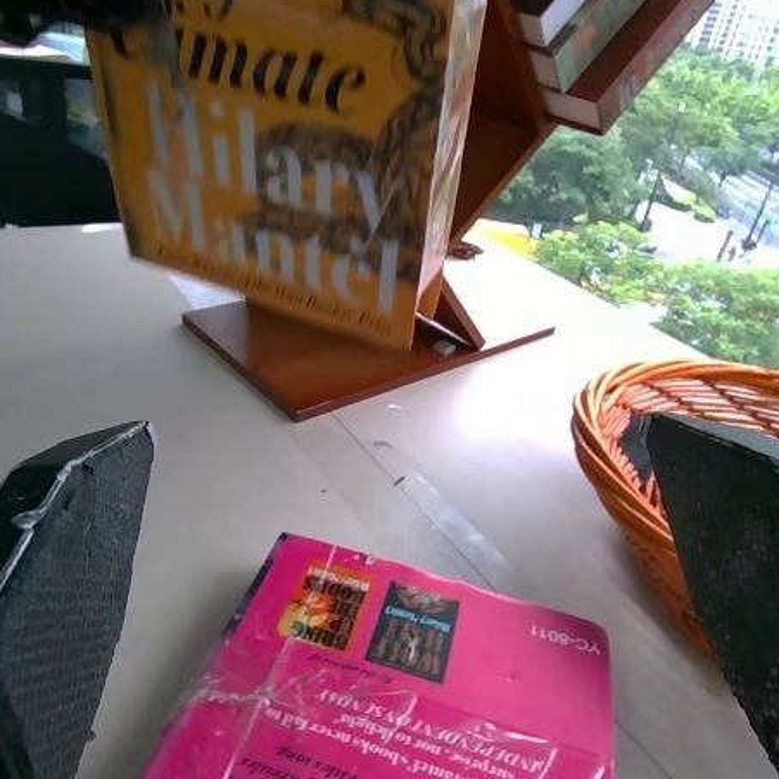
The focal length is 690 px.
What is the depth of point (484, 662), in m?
0.275
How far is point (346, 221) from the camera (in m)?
0.289
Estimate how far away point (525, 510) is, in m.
0.401
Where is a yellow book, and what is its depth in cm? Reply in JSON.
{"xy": [284, 164], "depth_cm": 28.4}
